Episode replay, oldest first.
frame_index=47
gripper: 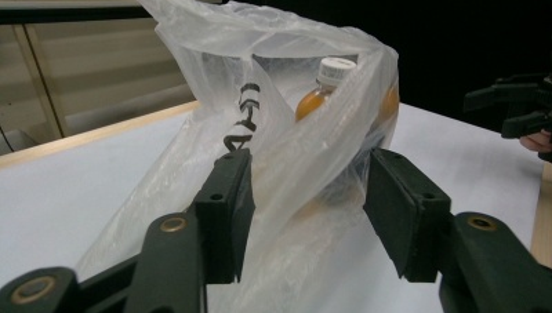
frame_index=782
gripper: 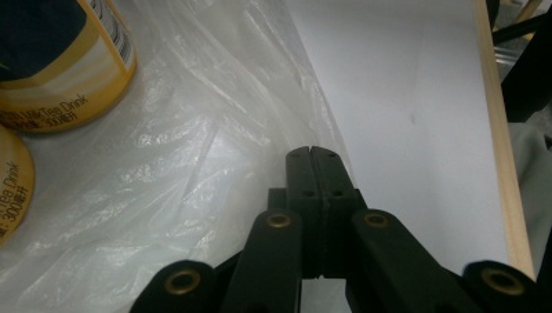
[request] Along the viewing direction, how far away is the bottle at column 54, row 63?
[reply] About 94 mm.
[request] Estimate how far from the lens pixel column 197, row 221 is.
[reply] Looks like 108 mm.
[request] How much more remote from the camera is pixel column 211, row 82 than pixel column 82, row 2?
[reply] By about 28 mm.
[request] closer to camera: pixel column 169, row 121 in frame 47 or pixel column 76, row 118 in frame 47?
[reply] Looks like pixel column 169, row 121 in frame 47.
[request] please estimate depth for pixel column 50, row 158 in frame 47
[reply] Estimated at 384 mm.
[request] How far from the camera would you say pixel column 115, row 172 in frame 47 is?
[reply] Maybe 371 mm.
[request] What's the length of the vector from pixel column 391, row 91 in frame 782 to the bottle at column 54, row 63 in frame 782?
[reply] Around 134 mm, point to point.
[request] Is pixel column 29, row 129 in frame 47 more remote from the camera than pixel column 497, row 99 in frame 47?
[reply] yes
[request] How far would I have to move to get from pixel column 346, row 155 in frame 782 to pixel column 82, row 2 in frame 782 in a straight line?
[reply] I get 108 mm.
